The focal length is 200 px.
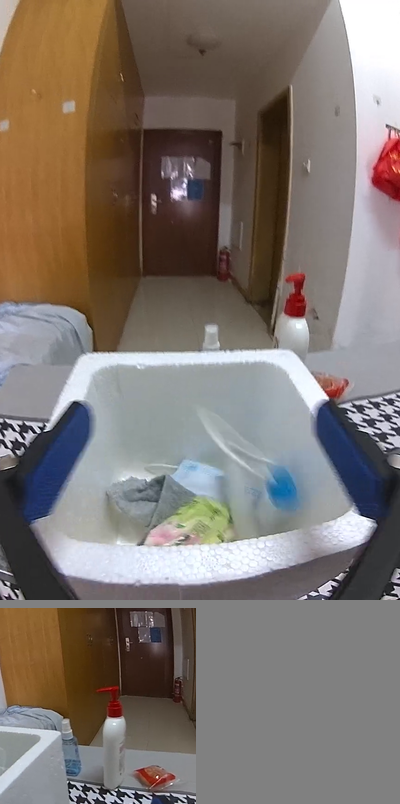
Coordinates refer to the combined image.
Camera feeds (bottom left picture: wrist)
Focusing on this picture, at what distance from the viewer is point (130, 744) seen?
6.837 feet

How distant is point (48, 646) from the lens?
4.548 ft

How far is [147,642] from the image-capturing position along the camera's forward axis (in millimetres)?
3518

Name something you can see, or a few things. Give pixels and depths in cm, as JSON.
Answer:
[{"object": "red-pump lotion bottle", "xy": [114, 744], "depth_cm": 34.8}, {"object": "blue spray bottle", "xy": [70, 753], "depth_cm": 41.3}, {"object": "red snack packet", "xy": [155, 775], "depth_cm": 37.5}]

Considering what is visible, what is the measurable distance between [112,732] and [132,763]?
0.520 feet

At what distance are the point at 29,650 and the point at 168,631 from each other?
9.201 feet

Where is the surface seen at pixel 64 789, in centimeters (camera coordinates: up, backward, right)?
(-12.4, -28.0, -4.9)

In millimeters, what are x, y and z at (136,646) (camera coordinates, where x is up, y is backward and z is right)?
(1106, -3595, 726)

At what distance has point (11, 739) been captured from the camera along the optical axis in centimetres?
28.2

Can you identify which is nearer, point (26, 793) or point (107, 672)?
point (26, 793)

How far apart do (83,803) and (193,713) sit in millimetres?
2632

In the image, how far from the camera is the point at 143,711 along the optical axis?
3.036m

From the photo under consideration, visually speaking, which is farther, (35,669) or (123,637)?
(123,637)

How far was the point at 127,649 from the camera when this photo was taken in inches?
143.66

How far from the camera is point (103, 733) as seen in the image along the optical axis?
351 mm

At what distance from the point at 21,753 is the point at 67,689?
4.013ft

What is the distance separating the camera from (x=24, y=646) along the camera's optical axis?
4.694 feet

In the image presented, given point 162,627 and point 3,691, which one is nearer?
point 3,691
